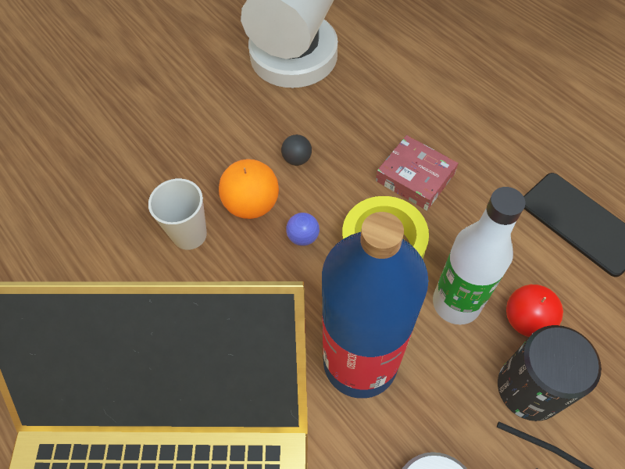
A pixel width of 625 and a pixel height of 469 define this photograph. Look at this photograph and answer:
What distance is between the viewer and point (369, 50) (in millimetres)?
931

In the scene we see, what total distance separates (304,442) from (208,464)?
4.09 inches

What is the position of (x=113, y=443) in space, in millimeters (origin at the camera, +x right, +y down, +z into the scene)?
(-216, 227, 633)

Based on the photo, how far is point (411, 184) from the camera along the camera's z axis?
77.0 cm

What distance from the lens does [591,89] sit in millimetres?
881

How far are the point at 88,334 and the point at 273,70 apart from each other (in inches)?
19.04

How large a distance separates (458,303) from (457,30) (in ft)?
1.671

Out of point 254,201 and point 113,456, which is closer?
point 113,456

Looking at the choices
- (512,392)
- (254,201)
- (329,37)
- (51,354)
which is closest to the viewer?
(51,354)

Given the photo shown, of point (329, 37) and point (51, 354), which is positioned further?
point (329, 37)

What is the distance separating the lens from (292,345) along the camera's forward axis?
0.570 metres

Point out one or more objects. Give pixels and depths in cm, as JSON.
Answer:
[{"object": "phone", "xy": [579, 222], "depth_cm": 75.9}, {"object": "ball", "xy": [296, 150], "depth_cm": 78.9}, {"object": "can", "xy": [549, 373], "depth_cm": 56.2}, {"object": "box", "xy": [416, 172], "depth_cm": 78.0}]

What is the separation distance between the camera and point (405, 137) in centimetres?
80.8

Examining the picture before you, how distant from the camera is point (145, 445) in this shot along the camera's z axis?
24.83 inches

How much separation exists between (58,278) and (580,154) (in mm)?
729

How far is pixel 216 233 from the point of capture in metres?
0.773

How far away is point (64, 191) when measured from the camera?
2.660 ft

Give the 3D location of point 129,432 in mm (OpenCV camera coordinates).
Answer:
(-201, 217, 638)
